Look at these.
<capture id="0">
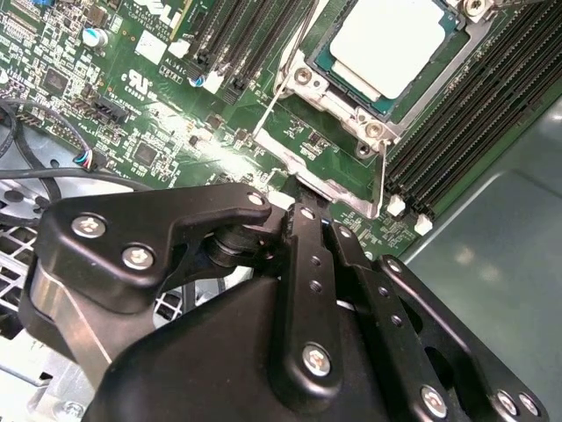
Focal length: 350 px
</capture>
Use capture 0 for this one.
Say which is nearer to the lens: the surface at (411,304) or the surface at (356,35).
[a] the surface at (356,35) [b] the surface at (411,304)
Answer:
[b]
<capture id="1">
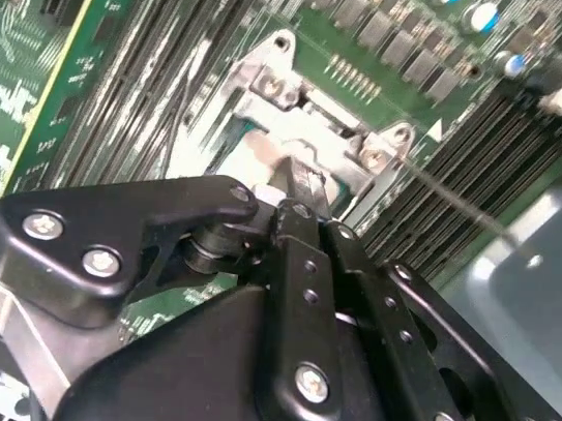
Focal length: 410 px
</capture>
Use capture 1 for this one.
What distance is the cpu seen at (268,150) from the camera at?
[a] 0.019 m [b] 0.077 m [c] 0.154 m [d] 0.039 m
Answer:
[c]
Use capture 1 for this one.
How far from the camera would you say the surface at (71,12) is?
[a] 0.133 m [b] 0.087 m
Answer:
[a]
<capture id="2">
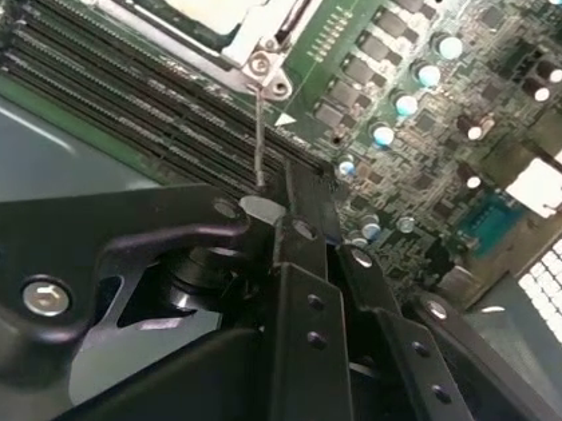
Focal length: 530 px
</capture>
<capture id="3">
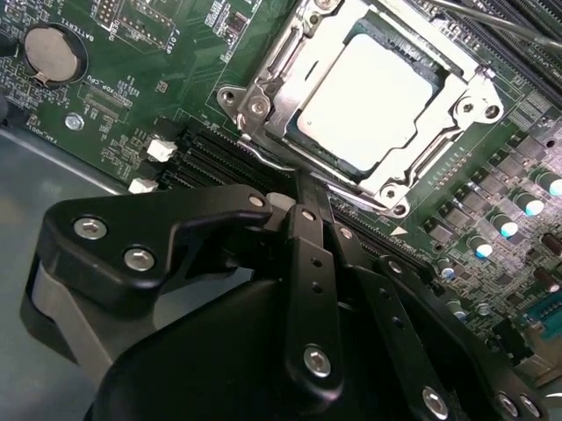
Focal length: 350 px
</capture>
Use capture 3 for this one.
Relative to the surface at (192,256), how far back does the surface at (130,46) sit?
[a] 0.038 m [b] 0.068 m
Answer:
[a]
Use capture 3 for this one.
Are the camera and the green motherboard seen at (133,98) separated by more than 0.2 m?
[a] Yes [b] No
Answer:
[b]
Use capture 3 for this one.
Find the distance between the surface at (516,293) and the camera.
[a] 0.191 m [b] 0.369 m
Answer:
[a]
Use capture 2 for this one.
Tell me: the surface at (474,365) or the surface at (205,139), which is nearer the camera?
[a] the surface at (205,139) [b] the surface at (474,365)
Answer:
[b]
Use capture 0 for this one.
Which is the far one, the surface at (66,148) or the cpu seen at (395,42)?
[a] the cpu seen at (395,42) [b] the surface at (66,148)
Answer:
[b]
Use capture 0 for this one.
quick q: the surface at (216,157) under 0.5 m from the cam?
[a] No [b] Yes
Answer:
[b]
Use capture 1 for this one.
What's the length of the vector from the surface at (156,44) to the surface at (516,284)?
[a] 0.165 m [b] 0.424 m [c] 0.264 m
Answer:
[a]
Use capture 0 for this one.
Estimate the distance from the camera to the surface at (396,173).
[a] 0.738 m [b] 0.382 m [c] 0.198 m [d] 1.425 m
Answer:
[c]
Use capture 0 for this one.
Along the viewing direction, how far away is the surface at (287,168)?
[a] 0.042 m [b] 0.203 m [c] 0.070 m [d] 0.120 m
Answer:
[b]
